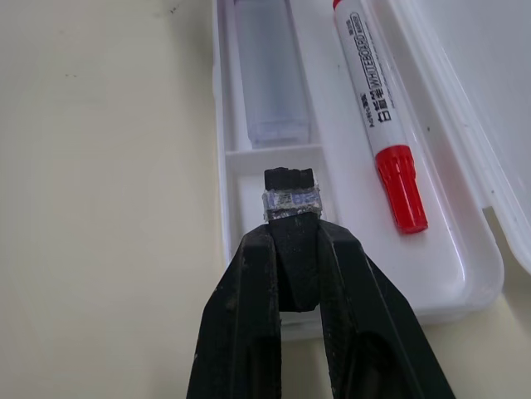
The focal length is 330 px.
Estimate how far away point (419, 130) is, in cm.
15.9
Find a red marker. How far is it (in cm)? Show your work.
Pixel: (392, 151)
Opposite edges: (364, 119), (395, 110)
Span in the image = √((395 − 364)² + (119 − 110)²) = 32 px
Actual span ≈ 1.4 cm
Depth = focal length × actual span ÷ span in the image = 330 × 1.4 ÷ 32 = 14.4 cm
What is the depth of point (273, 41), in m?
0.173
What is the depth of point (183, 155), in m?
0.160
